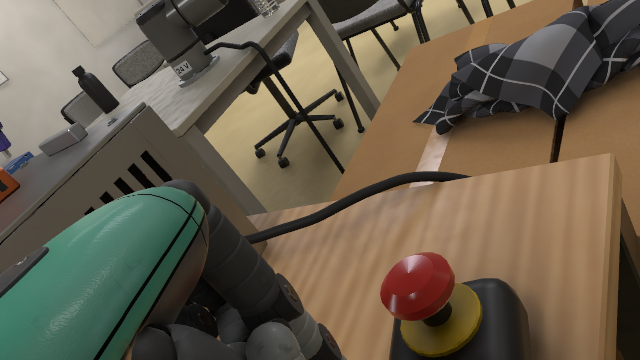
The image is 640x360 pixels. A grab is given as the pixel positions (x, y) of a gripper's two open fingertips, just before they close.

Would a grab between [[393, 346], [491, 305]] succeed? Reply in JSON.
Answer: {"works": true}

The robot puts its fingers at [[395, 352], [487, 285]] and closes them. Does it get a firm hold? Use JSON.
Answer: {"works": true}

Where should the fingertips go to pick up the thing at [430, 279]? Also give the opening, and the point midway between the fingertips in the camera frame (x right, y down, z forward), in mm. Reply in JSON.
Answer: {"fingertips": [[389, 352], [489, 282]], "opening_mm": 59, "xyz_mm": [58, 66, 241]}

